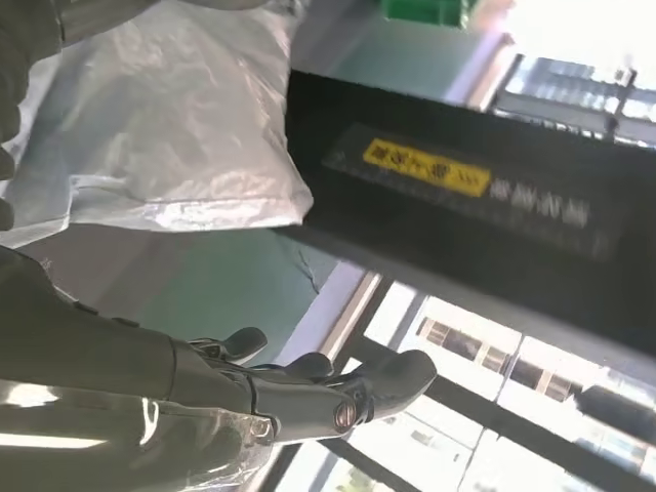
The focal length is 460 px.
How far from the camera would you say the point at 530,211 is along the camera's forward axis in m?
0.283

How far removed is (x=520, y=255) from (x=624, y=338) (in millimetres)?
67

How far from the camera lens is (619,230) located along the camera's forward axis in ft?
0.856

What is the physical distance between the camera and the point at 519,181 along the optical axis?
0.970ft

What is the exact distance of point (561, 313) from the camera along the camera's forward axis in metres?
0.252

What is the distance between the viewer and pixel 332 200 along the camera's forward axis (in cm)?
33.3

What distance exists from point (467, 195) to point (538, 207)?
43mm

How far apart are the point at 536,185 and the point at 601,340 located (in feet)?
0.333

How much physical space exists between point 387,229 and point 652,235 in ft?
0.488

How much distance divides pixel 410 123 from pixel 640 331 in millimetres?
201

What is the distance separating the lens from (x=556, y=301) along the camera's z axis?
0.837 ft

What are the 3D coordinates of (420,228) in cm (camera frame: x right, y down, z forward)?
(6.0, -1.2, 30.2)

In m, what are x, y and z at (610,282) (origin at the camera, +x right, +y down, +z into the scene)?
(0.152, 0.020, 0.250)

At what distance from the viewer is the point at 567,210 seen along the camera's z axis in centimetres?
27.6

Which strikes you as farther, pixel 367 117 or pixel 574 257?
pixel 367 117

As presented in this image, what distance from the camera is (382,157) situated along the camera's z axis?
33.8 centimetres

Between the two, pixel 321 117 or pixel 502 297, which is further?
pixel 321 117

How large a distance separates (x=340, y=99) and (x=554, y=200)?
0.613 ft

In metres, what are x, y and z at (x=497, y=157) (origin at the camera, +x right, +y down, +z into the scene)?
(0.113, -0.059, 0.309)

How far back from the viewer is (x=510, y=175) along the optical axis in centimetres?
29.9
